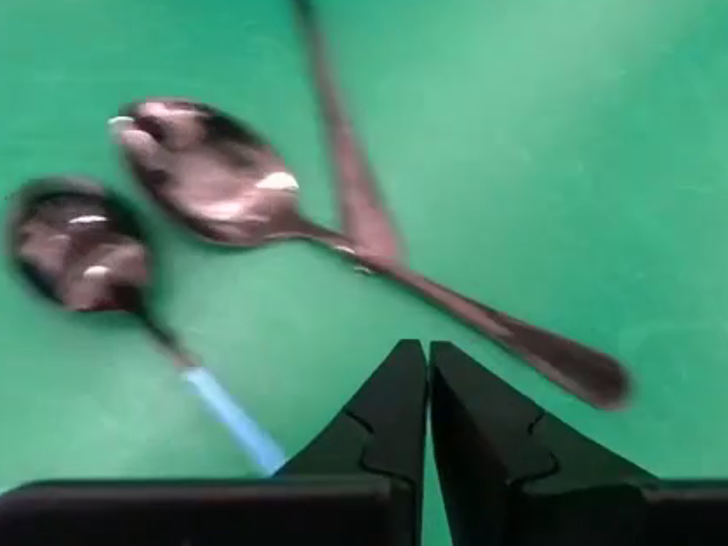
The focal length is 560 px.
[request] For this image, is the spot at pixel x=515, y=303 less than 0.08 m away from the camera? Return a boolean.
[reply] False
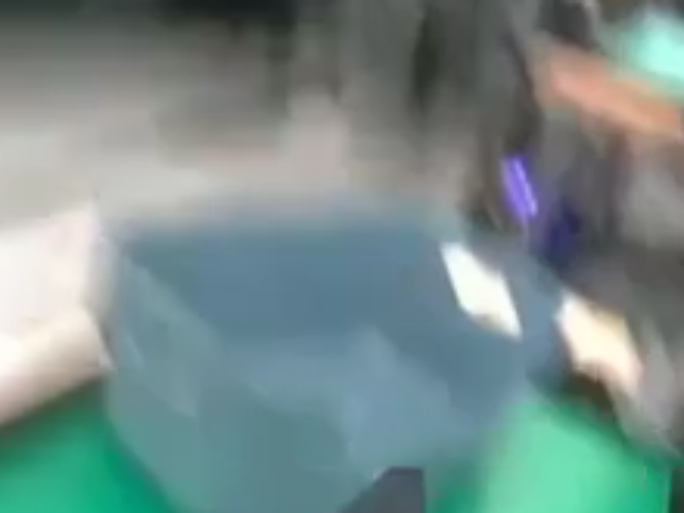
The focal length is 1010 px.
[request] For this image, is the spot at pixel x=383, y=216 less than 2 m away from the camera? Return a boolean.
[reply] True
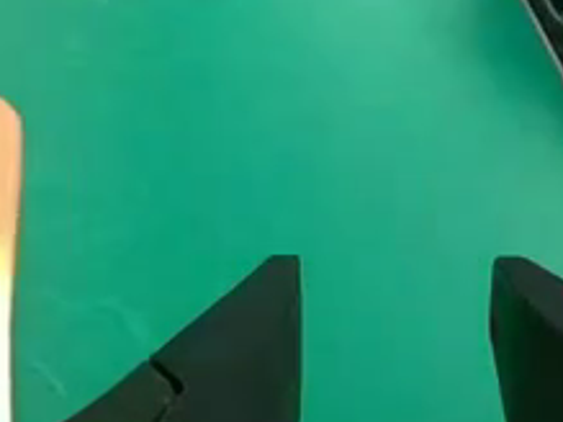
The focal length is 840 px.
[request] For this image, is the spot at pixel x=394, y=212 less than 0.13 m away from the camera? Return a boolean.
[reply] False
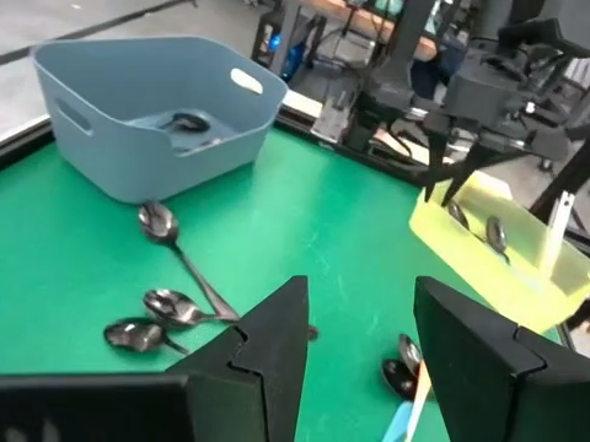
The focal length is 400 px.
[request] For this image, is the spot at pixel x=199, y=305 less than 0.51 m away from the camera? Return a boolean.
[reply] True
